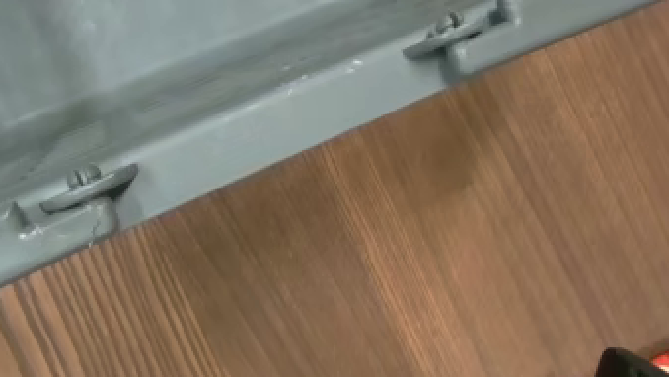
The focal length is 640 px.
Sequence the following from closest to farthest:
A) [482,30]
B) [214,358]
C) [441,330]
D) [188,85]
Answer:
[482,30] < [188,85] < [214,358] < [441,330]

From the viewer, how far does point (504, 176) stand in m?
0.491

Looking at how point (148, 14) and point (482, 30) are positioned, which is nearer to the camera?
point (482, 30)

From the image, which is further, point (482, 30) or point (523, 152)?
point (523, 152)

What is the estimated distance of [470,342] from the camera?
491mm

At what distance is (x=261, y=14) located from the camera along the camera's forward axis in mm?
399

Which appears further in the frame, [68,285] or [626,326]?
[626,326]

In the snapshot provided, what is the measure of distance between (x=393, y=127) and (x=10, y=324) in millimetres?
286

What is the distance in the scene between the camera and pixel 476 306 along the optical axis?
491mm

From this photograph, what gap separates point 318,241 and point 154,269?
0.370 ft

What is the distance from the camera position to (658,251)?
1.768ft

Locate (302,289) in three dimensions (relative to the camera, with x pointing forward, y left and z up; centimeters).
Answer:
(44.7, 2.3, -6.9)

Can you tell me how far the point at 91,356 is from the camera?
40.5 centimetres

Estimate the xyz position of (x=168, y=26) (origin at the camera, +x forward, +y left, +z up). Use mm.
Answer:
(384, 103, 100)

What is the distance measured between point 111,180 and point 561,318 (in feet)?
1.467

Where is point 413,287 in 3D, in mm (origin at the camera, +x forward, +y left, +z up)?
(473, -55, -71)

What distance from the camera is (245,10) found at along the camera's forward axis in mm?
397

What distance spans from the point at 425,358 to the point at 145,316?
0.204 m

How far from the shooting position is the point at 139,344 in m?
0.414

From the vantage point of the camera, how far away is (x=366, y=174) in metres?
0.456

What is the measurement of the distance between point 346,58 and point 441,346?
0.357 m

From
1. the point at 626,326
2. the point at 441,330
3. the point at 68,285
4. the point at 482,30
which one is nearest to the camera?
the point at 482,30

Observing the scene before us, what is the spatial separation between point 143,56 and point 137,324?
0.174m
